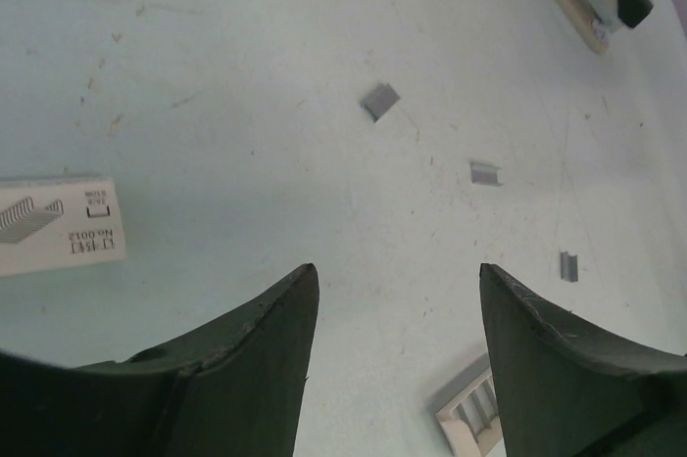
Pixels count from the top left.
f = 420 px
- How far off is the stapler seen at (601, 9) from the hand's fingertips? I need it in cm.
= 41.9
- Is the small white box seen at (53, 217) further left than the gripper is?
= Yes
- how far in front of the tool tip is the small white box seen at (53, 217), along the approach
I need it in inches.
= 0.6
